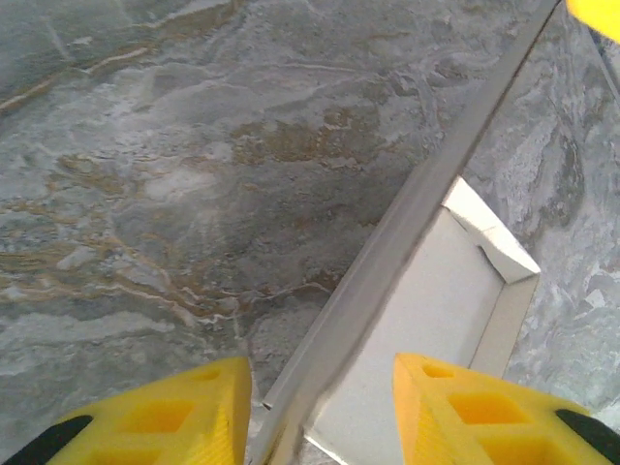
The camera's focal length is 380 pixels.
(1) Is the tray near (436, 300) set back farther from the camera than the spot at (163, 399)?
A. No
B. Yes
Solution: B
